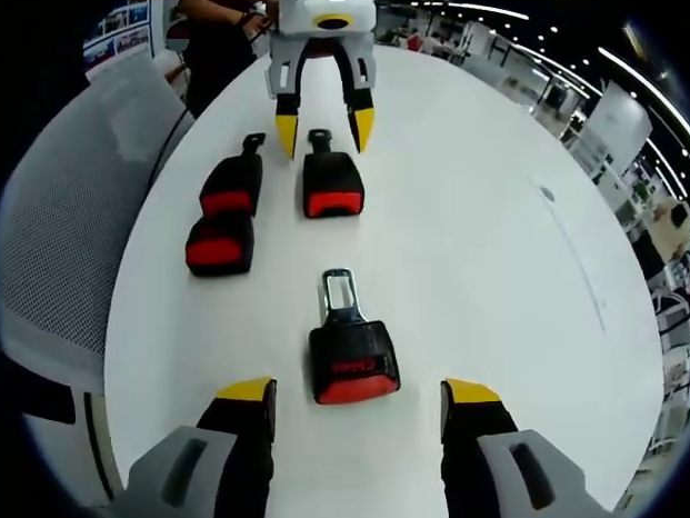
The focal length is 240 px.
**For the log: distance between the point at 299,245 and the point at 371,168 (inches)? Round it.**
5in

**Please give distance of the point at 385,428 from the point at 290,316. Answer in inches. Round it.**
4in

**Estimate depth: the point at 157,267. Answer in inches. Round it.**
7in

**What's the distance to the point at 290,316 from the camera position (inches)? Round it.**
6in

